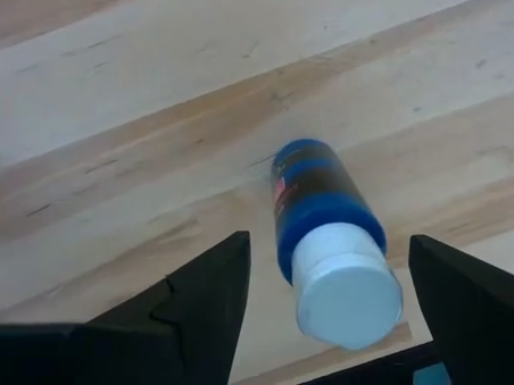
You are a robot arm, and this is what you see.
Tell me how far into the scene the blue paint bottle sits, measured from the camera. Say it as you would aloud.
Ten centimetres

